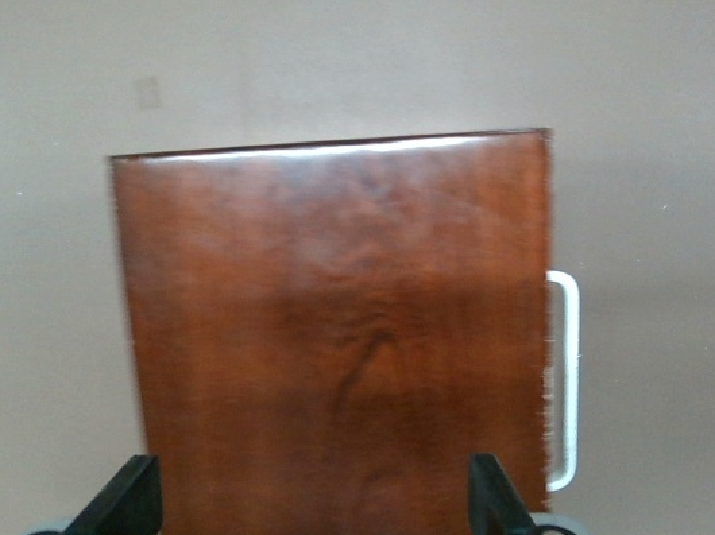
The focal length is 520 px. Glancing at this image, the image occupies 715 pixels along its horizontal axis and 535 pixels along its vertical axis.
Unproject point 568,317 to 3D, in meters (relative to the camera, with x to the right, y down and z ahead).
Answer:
(0.209, 0.050, 0.520)

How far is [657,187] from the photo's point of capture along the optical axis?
0.501 meters

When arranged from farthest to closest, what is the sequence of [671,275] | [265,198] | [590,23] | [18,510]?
[18,510] → [671,275] → [590,23] → [265,198]

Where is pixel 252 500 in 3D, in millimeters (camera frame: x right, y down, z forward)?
(-67, 150, 332)

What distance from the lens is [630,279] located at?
1.687 ft

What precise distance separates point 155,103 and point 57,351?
0.277m

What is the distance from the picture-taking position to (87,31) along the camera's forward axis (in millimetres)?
490

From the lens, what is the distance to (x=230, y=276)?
1.020 feet

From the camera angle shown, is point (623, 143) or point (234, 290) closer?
point (234, 290)

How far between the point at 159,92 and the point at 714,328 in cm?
59.0

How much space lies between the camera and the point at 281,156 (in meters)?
0.301

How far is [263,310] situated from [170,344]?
0.204 feet

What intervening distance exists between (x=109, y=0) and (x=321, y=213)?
354 mm

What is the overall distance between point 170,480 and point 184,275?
135mm

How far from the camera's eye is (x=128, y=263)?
1.022 feet

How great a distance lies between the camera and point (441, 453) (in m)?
0.324

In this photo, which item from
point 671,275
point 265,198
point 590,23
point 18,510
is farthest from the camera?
point 18,510

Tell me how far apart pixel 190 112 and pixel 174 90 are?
2.5cm

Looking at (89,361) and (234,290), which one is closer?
(234,290)

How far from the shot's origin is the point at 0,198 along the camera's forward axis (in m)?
0.516

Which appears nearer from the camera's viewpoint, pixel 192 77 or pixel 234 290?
pixel 234 290

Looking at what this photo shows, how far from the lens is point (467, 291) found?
0.309 metres

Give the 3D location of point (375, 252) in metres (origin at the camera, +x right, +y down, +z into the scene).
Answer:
(0.010, -0.009, 0.307)
